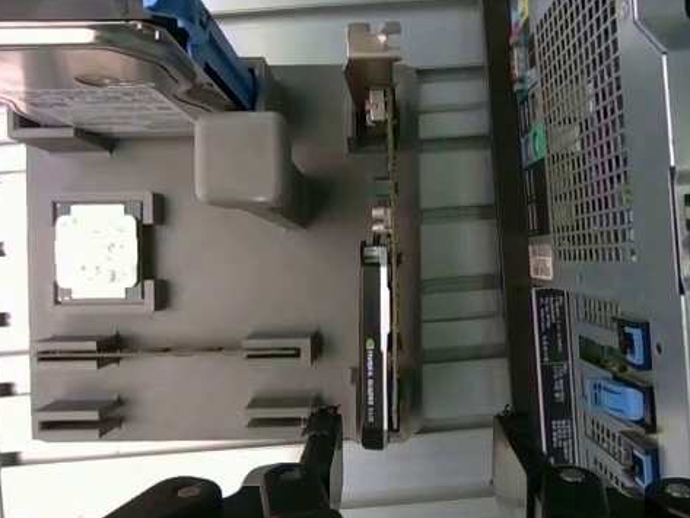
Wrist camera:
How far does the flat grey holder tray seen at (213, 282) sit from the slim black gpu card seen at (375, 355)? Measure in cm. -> 12.0 cm
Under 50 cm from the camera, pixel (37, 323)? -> yep
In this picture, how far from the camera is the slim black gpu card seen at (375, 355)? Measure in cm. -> 24.8 cm
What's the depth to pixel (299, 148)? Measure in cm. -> 32.4 cm
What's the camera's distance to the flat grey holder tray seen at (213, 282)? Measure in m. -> 0.327 m
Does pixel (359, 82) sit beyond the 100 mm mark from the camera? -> yep
